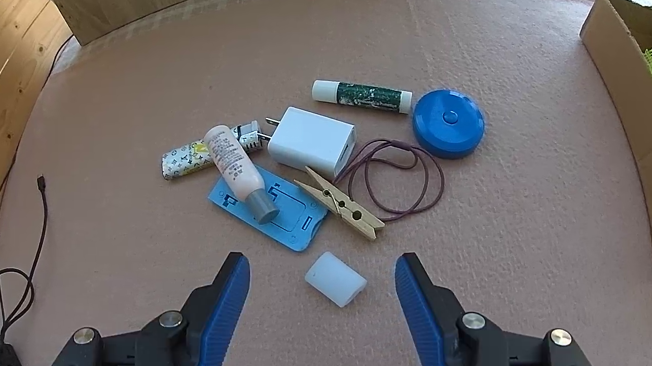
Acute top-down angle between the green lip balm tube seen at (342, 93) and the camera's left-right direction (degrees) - 15 deg
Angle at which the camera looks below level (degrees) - 67 deg
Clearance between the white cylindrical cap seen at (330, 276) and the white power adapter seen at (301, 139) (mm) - 44mm
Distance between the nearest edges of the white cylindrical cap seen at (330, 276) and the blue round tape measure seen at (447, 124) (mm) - 87mm
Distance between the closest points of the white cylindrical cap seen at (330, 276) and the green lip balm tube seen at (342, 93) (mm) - 103mm
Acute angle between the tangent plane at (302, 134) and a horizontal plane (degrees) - 2 deg
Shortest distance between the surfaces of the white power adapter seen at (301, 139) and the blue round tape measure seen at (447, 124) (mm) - 40mm
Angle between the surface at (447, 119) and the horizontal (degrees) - 1 deg
